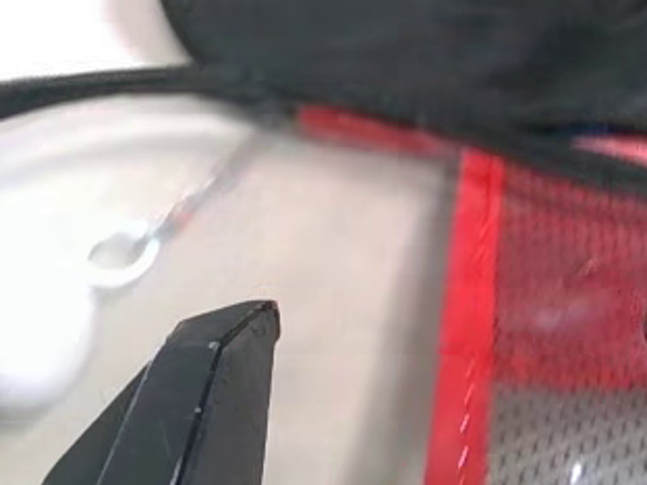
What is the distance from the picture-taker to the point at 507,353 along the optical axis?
0.541 feet

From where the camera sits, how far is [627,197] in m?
0.196

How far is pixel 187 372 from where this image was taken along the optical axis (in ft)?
0.252

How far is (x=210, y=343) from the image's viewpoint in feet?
0.266

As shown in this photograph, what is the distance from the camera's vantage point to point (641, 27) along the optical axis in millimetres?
237

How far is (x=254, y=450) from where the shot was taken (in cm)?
8.5

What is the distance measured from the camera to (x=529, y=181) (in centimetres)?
19.7

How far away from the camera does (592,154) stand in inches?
8.01

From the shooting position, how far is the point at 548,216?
19.1 cm
